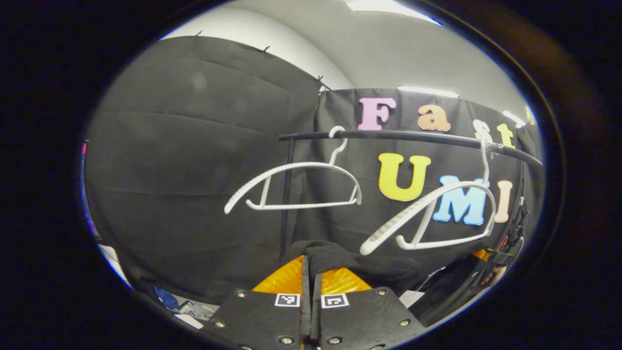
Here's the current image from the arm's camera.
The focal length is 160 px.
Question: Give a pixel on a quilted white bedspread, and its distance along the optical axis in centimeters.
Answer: I'd need a view that shows the quilted white bedspread, and this one doesn't.

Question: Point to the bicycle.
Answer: I'd need a view that shows the bicycle, and this one doesn't.

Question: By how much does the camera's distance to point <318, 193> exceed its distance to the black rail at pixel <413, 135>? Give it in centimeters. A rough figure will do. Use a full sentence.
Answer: The camera's distance to point <318, 193> is greater than its distance to the black rail at pixel <413, 135> by 81 centimeters.

